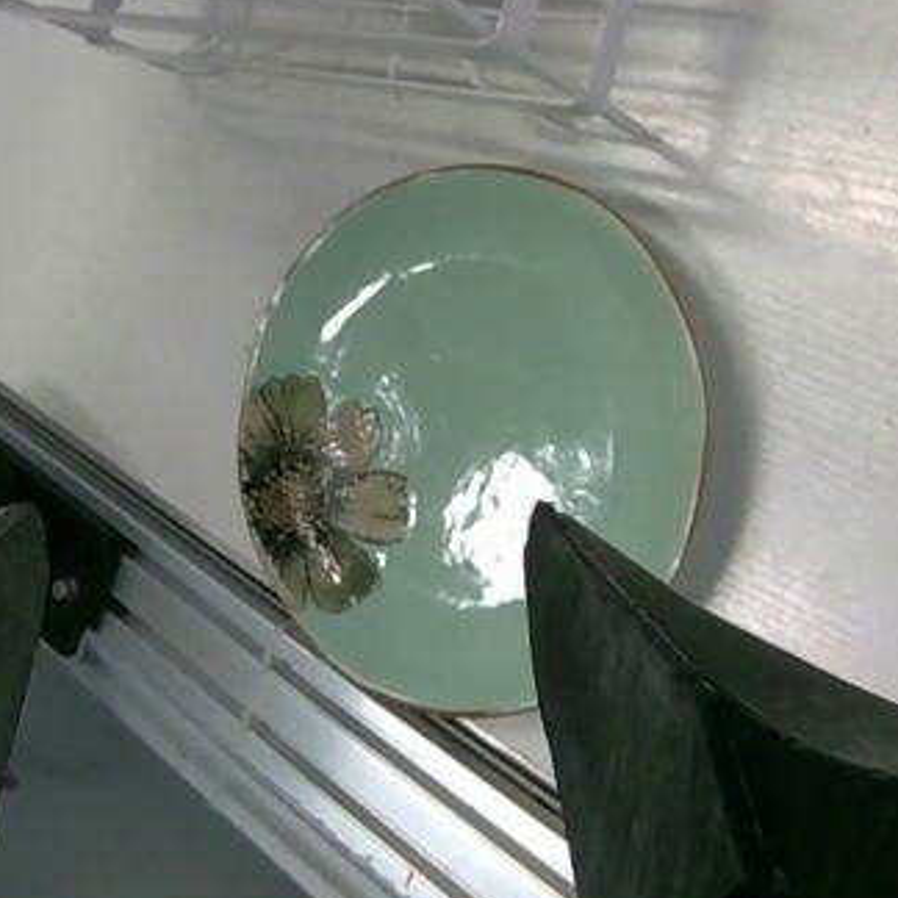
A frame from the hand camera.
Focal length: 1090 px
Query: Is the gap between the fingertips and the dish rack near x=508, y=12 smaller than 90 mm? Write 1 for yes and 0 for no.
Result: 0
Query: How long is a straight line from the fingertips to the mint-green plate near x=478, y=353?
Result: 267 mm
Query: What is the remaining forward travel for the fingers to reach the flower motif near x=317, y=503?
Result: 173 mm
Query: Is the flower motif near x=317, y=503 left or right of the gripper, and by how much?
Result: right by 4 mm
